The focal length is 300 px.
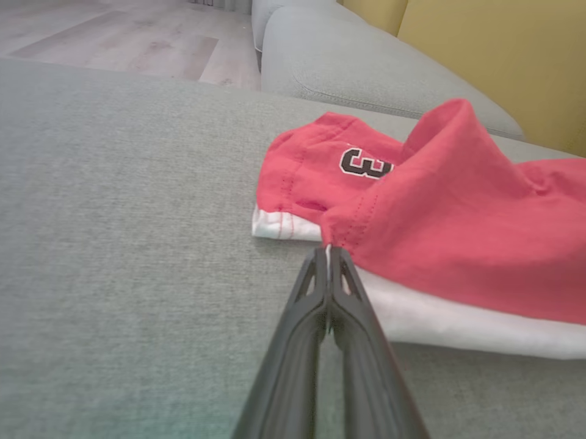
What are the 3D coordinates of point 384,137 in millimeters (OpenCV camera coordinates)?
(68, -61, 217)

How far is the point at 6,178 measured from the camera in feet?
0.515

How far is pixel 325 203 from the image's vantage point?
162mm

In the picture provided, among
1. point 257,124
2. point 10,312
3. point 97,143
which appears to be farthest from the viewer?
point 257,124

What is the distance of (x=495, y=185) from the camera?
0.161m

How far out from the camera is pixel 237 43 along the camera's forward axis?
2.037m

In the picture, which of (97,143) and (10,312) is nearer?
(10,312)

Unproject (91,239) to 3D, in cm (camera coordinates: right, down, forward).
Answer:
(-8.6, 0.9, 13.6)

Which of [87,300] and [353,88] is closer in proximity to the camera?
[87,300]

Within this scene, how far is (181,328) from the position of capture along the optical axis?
113mm

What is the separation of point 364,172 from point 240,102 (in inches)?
6.31

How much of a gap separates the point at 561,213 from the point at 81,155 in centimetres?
27.5

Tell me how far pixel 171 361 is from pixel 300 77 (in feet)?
1.811

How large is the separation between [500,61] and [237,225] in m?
0.953

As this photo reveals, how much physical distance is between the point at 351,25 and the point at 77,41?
1315 mm

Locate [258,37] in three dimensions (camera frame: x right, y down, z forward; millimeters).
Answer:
(-177, -954, 1612)

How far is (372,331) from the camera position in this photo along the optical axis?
66 millimetres

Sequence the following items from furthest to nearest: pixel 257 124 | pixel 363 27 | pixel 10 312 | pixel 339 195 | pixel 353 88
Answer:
1. pixel 363 27
2. pixel 353 88
3. pixel 257 124
4. pixel 339 195
5. pixel 10 312

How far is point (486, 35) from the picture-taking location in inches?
32.33

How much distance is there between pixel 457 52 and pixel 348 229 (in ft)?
3.686

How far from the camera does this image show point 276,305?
4.90 inches

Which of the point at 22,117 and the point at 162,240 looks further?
the point at 22,117

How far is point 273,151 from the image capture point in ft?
0.634
